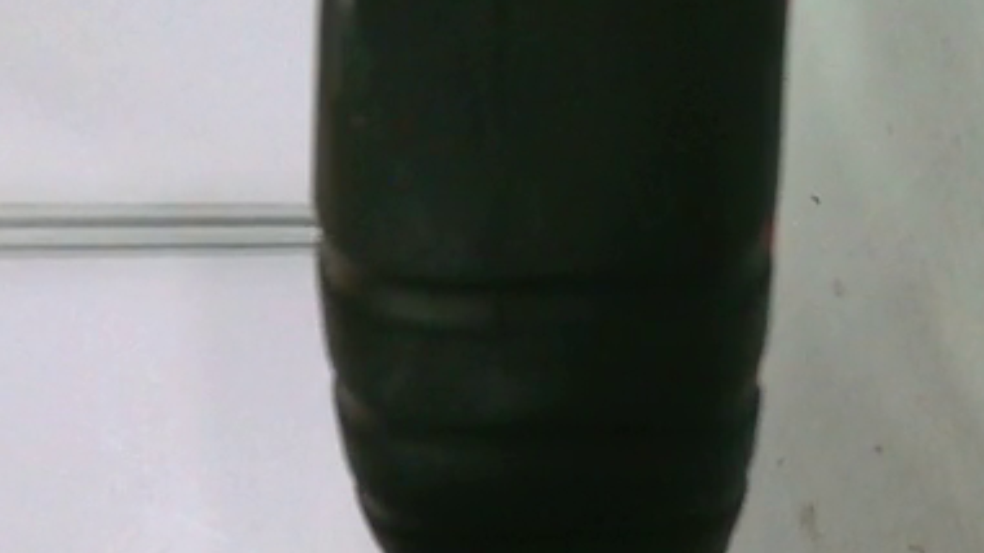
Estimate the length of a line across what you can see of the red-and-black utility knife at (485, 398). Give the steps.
Actual size ≈ 2.5 cm
Endpoints: (334, 396), (758, 404)
Size in pixels = √((758 − 334)² + (404 − 396)²) = 424 px
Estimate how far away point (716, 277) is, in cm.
6.0
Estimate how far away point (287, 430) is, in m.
0.88
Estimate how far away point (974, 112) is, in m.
0.25
